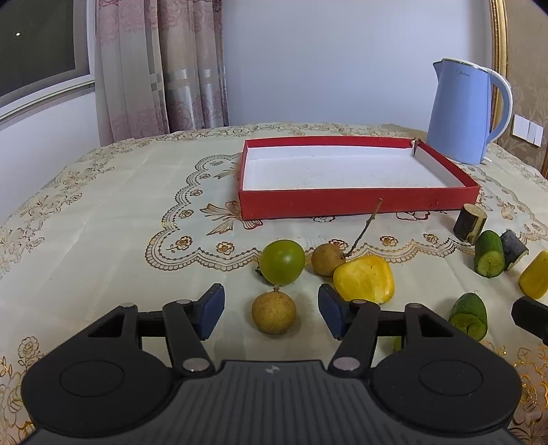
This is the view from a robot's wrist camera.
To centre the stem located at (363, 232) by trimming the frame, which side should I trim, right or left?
Left.

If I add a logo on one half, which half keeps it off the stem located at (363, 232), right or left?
Left.

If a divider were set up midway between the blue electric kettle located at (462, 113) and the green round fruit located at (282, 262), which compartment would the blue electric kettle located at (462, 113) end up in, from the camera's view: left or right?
Right.

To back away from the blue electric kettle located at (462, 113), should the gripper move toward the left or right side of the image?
Left.

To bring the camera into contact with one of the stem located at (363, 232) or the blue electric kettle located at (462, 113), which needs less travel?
The stem.

